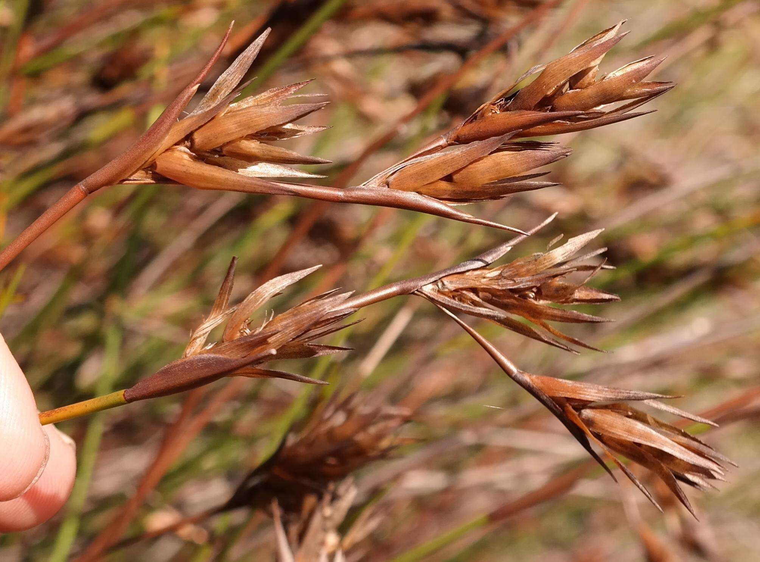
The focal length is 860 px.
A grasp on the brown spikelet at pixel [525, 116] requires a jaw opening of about 0.010 m.
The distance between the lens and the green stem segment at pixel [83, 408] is 0.076 m.
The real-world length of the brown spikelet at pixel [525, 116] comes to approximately 0.030 m.
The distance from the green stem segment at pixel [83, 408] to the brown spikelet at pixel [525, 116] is 0.047 m.
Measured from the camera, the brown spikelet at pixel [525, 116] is 0.077 m away.
